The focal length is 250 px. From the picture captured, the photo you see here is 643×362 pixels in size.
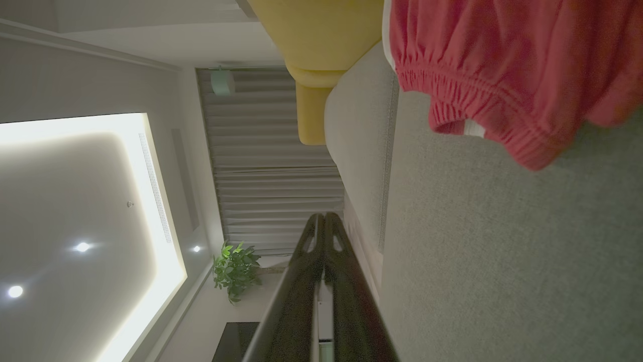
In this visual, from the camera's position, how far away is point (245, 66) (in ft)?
10.174

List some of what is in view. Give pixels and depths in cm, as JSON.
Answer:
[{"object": "gathered elastic waistband", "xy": [472, 100], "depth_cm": 11.7}]

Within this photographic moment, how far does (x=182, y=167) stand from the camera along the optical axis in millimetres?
3332

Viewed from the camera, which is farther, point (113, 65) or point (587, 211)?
point (113, 65)

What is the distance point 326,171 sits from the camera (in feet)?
12.402

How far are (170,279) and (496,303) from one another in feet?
10.766

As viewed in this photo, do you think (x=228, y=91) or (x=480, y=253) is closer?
(x=480, y=253)

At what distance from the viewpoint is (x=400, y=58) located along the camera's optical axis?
0.166 meters

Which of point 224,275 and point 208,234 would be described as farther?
point 208,234

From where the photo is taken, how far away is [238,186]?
3.821m

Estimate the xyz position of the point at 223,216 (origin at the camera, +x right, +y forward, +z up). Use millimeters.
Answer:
(-1583, 3977, -245)

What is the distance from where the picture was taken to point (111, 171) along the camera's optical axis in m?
2.002

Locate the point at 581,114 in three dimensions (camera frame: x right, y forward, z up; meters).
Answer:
(0.099, 0.090, 0.033)

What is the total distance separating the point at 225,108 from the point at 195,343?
116.40 inches

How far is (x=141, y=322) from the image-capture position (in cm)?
228.3

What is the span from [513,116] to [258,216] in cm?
405.0

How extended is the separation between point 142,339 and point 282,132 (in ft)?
9.406

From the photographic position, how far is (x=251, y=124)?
353.6 cm
